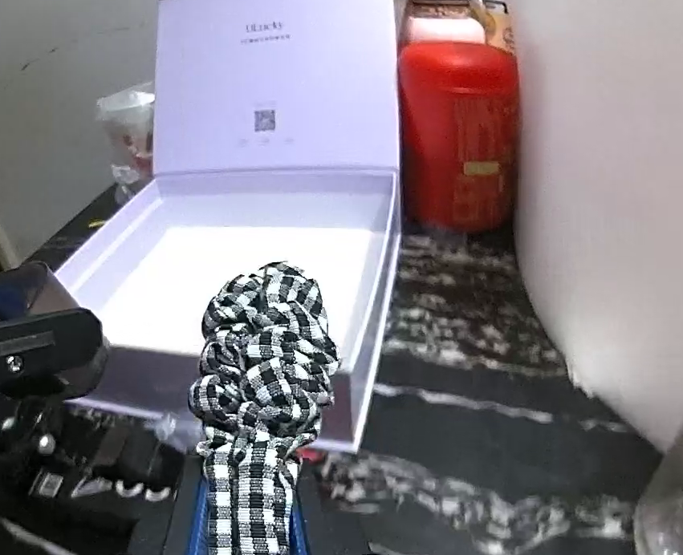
Please tell me the depth of pixel x=449, y=238 as seen from the camera.
A. 20.4 cm
B. 43.2 cm
B
How far is pixel x=315, y=303 from me, looking through this camera?
A. 6.7 cm
B. 13.7 cm
C. 3.2 cm
D. 28.3 cm
B
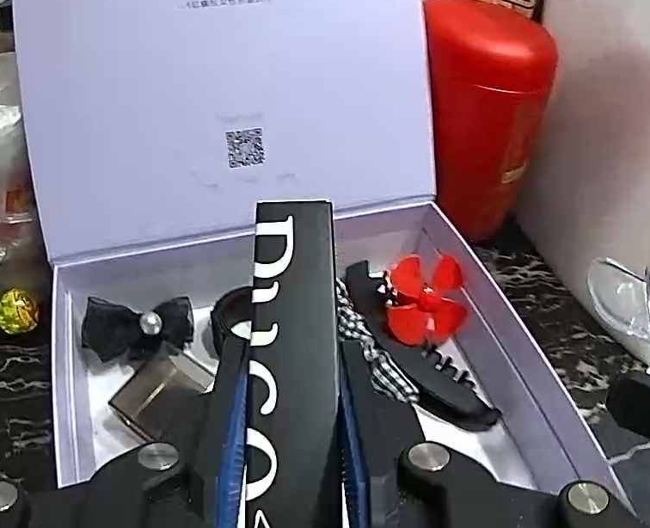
Please tell me the depth of pixel x=542, y=311 as seen from the camera.
A. 10.3 cm
B. 18.6 cm
C. 61.1 cm
D. 33.7 cm
D
How far is pixel x=535, y=274 from me, looking through this camera?
A. 77.0 cm
B. 36.1 cm
B
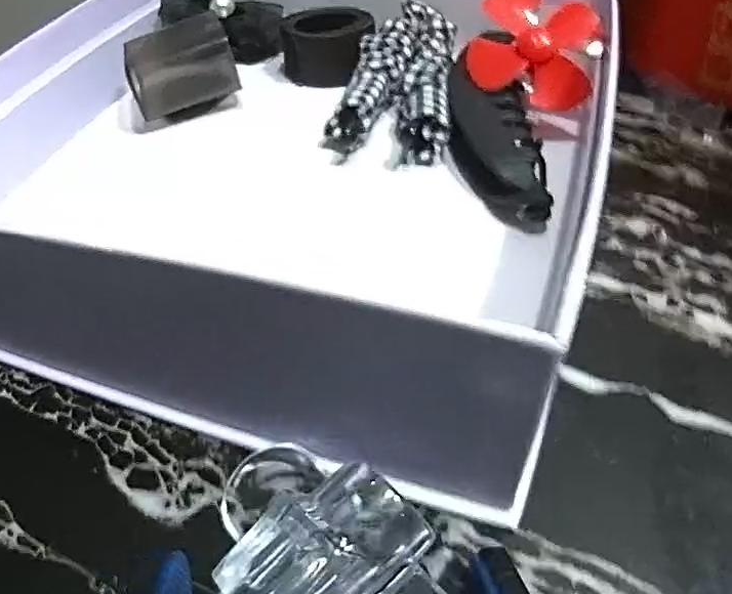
Please tell me the depth of pixel x=320, y=1 as seen from the camera.
A. 13.9 cm
B. 29.0 cm
B
How far is pixel x=646, y=362 from me, looking through this camera?
A. 30.2 cm
B. 16.1 cm
B
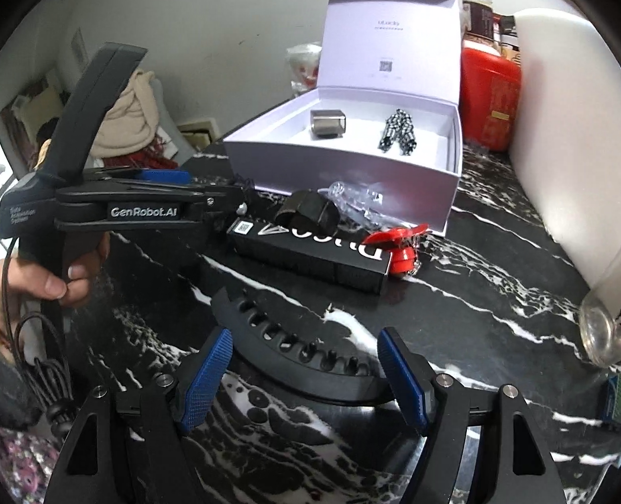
Please tell me the depth of pixel x=404, y=66 as seen from the camera.
A. 71.8 cm
B. 26.8 cm
C. 43.9 cm
B
How far is pixel x=233, y=240 from me, looking through this camera?
A. 18.4 cm
B. 11.2 cm
A
